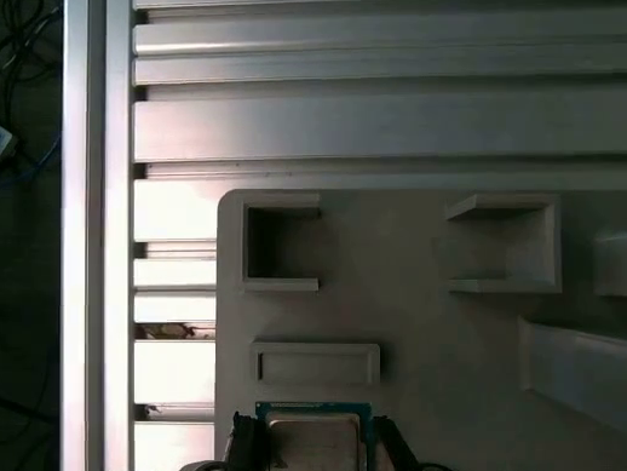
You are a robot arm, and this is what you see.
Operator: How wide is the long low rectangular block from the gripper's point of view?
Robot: I'd put it at 1.9 cm.
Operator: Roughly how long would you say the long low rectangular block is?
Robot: close to 5.6 cm
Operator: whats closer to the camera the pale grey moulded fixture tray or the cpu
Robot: Looks like the cpu.
